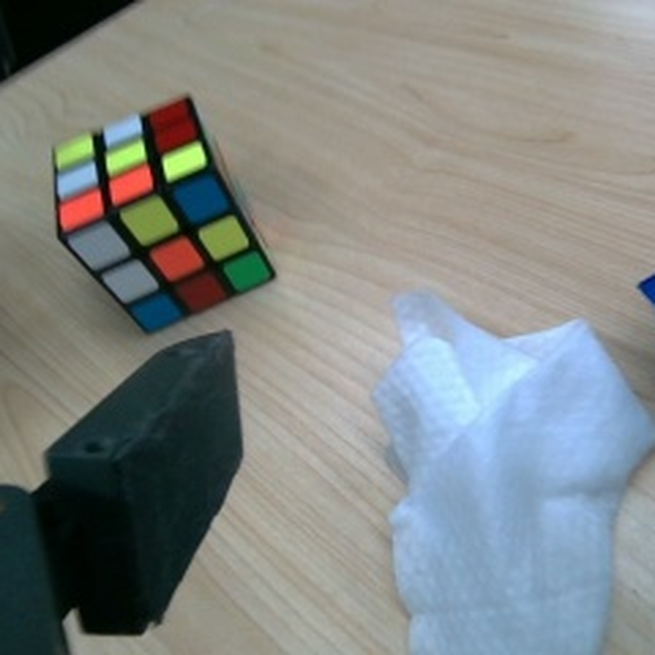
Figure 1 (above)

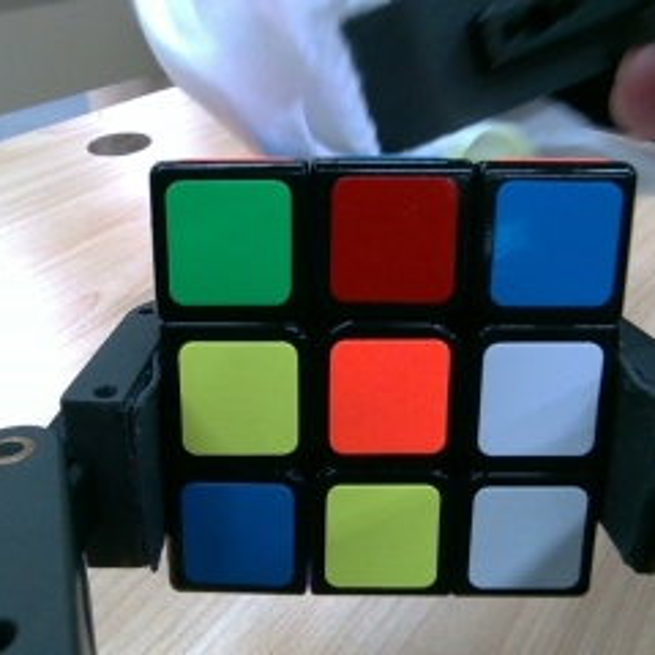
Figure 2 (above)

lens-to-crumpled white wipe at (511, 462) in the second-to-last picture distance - 14.8cm.
